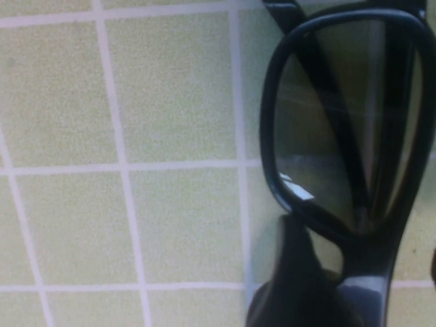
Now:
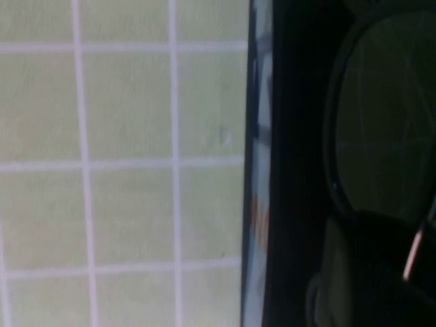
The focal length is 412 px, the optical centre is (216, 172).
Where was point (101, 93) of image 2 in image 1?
out of view
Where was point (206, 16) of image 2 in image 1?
out of view
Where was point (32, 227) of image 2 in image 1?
out of view
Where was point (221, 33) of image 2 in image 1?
out of view
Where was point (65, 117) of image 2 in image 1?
out of view
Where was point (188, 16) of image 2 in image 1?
out of view
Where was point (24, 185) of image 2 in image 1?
out of view
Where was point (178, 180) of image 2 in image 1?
out of view
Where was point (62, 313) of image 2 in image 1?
out of view
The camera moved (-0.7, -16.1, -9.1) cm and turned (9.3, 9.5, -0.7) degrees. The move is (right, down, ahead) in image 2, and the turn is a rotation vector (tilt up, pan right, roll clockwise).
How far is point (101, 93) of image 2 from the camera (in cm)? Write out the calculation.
Same point in image 1: out of view, so can't triangulate
Depth ≈ 18.0 cm
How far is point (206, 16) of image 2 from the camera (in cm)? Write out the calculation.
Same point in image 1: out of view, so can't triangulate
Depth ≈ 17.8 cm
